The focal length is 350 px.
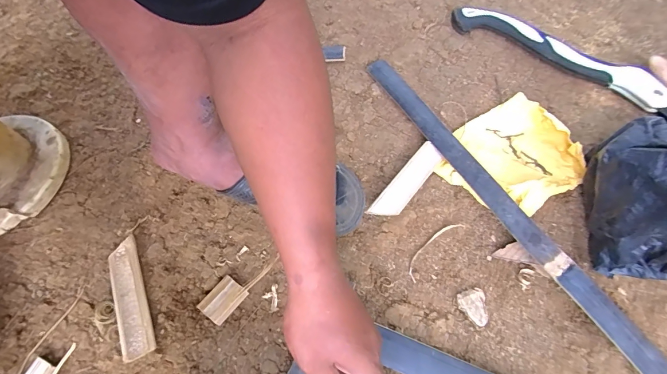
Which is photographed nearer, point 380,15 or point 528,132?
point 528,132

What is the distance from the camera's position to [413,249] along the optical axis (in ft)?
1.440

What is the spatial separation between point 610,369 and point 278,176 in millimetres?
393

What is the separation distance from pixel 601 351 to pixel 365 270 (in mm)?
260

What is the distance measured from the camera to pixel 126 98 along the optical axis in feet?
1.893

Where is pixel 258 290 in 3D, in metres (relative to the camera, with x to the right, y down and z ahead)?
(-0.092, 0.127, 0.428)

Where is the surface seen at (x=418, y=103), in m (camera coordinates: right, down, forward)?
(0.125, -0.124, 0.517)

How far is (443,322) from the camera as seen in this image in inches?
15.56

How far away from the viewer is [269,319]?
0.411m

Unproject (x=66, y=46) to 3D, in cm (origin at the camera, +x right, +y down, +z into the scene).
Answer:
(-47.1, -24.8, 61.9)

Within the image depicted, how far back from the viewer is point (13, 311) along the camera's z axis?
0.427 m

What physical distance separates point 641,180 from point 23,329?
70.0 centimetres

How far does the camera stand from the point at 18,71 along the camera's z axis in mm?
587

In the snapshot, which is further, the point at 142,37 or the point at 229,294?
the point at 229,294

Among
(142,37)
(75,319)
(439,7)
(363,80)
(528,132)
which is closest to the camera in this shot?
(142,37)

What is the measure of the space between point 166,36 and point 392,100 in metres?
0.325

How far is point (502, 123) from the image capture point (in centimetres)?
50.4

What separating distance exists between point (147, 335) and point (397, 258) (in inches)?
12.03

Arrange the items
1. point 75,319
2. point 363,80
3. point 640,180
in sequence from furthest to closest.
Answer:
1. point 363,80
2. point 75,319
3. point 640,180

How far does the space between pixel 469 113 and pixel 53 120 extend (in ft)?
2.089

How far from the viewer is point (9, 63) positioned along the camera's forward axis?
592mm

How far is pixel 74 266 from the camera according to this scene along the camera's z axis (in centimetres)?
44.9
